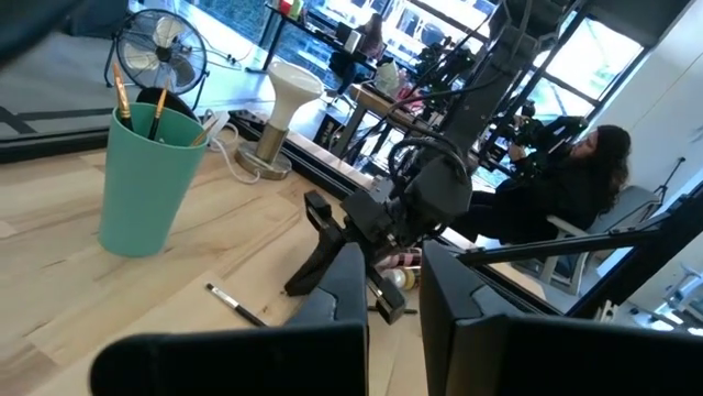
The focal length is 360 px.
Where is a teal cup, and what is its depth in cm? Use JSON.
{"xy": [149, 165], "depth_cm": 28.8}
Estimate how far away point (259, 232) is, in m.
0.47
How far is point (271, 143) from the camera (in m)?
0.60
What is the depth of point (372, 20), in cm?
348.7
